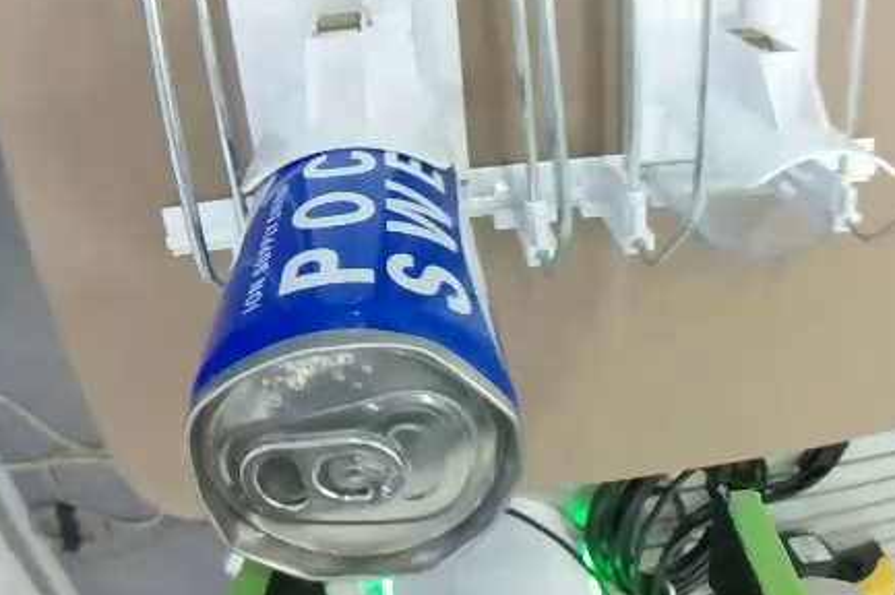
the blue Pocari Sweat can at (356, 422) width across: 5 centimeters
